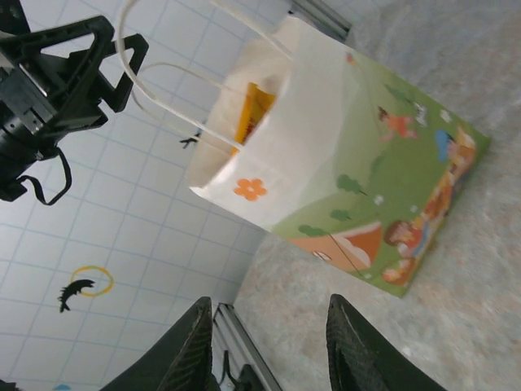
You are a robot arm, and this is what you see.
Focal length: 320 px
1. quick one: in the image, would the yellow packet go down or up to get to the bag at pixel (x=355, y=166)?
down
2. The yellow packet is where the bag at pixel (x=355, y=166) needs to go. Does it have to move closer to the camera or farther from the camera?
farther
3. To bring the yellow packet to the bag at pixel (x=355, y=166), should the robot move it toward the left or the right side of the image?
right
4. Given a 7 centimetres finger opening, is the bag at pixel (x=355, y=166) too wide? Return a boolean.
true
